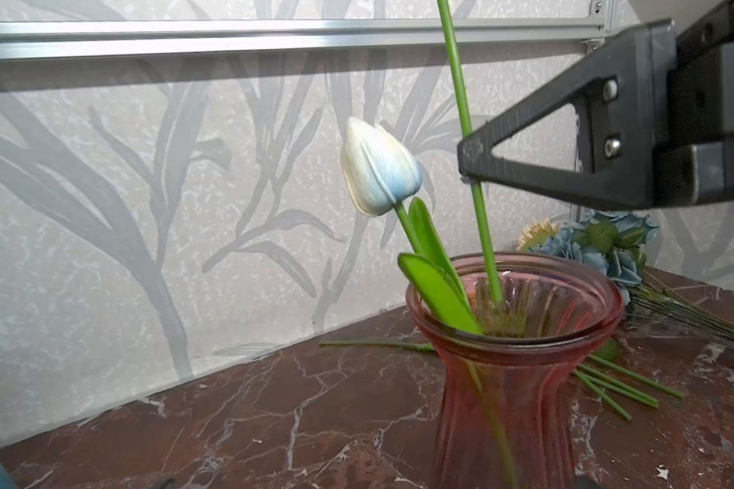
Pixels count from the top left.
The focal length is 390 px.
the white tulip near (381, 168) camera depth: 17.6 cm
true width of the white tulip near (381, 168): 3.0 cm
